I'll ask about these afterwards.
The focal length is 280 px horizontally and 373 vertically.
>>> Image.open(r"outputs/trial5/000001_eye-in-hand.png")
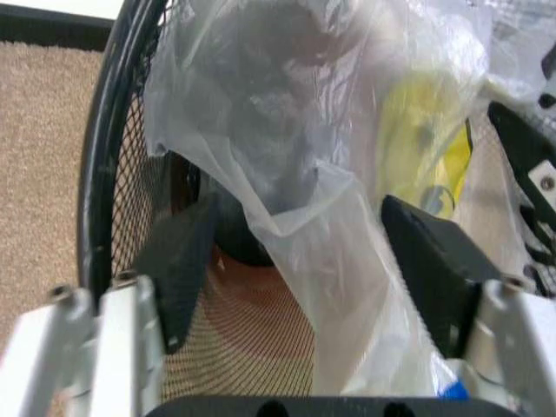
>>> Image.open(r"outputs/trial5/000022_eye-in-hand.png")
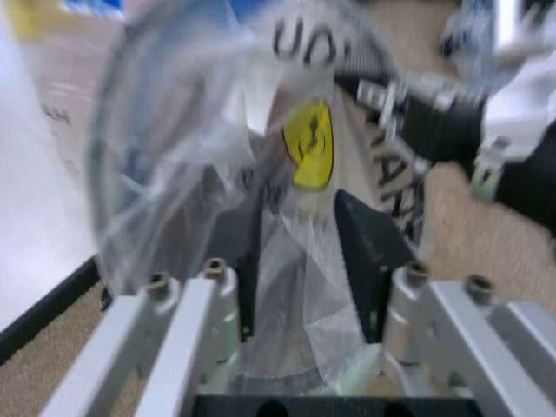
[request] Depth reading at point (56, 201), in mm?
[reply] 421
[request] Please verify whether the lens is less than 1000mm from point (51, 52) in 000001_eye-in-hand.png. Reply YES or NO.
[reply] YES
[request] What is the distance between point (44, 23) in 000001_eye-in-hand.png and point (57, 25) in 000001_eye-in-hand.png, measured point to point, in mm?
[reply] 15
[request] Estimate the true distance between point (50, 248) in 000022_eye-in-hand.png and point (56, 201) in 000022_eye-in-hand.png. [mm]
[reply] 73
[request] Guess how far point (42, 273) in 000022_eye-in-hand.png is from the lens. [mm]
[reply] 465
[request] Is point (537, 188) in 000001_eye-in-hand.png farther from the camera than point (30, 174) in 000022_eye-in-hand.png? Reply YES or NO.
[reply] NO
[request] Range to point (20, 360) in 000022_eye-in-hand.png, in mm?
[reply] 494
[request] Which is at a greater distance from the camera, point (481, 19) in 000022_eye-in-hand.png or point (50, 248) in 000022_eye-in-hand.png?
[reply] point (481, 19) in 000022_eye-in-hand.png
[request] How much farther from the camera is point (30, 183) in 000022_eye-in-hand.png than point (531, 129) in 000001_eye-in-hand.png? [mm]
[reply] 228
